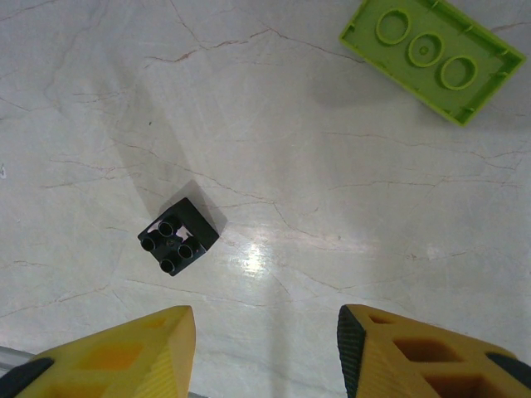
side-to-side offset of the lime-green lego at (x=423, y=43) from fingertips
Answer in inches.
About 2.5 inches right, I think.

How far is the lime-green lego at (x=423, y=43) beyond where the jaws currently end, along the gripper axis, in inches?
Looks like 3.1 inches.

